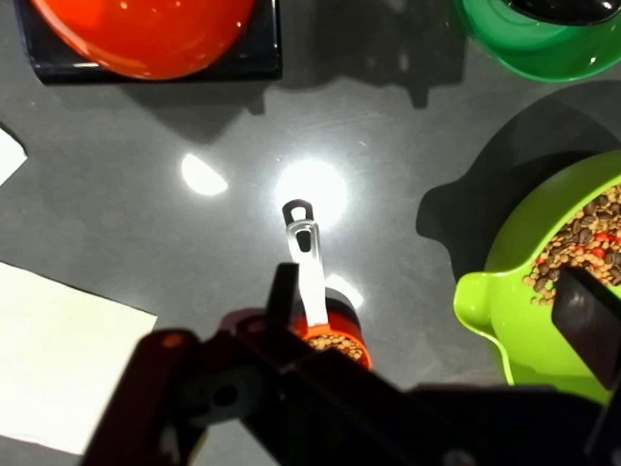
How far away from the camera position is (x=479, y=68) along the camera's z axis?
28.6 cm

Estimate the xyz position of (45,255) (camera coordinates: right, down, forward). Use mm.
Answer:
(-166, 14, 312)

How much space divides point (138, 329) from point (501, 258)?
240mm

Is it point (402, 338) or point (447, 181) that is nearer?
point (447, 181)

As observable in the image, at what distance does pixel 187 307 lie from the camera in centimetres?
32.9

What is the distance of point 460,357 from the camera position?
1.171ft

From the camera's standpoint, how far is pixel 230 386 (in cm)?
11.5

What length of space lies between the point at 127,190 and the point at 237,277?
0.087m

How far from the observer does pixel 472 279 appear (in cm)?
24.9

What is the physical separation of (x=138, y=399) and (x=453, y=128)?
0.851 ft

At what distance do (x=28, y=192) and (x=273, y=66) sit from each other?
7.25 inches

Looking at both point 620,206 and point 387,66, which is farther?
point 620,206

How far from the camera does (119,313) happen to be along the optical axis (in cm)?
32.7

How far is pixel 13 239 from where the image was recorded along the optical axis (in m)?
0.308

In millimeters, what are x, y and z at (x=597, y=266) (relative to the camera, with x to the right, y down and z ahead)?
(208, 25, 331)

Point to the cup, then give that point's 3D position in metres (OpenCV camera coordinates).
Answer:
(343,326), at (0.022, 0.063, 0.318)

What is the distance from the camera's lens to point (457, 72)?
0.286 m

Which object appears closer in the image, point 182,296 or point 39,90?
point 39,90
